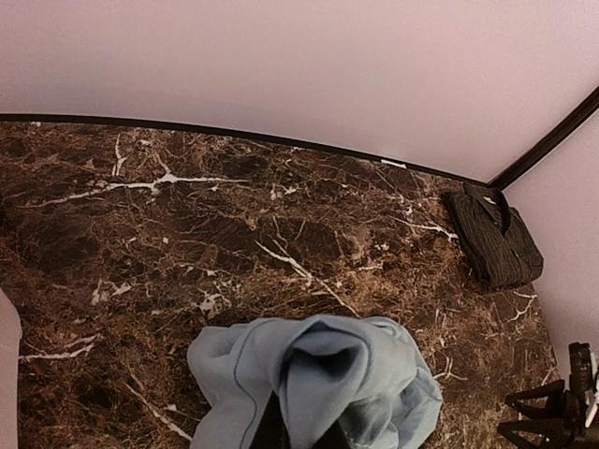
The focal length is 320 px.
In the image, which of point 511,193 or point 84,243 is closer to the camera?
point 84,243

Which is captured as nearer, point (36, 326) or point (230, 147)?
point (36, 326)

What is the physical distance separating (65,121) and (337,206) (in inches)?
16.01

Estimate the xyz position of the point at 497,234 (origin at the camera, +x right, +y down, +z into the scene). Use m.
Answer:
(0.401, 0.017, 0.538)

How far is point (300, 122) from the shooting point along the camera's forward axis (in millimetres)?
492

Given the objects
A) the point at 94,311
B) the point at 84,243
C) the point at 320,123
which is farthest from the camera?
the point at 320,123

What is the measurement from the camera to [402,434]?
275mm

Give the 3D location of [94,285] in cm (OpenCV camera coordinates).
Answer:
(-19.4, 6.0, 27.4)

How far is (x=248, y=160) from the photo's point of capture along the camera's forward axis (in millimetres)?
435

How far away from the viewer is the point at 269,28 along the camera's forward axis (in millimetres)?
344

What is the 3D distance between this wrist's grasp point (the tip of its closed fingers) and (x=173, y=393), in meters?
0.221

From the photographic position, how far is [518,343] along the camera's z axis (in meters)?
0.473

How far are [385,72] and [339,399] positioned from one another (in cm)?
46.4

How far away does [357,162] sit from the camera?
1.735ft

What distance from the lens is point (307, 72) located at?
0.412 metres

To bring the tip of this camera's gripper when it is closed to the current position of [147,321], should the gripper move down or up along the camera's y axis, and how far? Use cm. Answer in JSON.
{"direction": "down", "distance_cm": 3.8}

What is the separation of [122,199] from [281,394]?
324mm

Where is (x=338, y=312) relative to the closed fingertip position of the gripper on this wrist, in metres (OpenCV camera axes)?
(0.053, 0.049, 0.276)

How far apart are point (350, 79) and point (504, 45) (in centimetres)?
27.9

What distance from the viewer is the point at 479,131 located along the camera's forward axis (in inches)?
22.63

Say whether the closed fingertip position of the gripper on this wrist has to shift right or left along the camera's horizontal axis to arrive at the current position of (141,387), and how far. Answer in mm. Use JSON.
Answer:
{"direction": "left", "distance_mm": 139}

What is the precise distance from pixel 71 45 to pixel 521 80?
0.728 m

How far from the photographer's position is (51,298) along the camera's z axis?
0.810ft

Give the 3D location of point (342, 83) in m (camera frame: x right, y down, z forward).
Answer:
(0.075, -0.209, 0.439)

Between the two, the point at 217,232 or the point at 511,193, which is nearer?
the point at 217,232

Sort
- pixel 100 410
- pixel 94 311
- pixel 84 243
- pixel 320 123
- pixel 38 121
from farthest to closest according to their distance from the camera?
pixel 320 123 → pixel 38 121 → pixel 84 243 → pixel 94 311 → pixel 100 410

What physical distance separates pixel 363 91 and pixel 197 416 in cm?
47.6
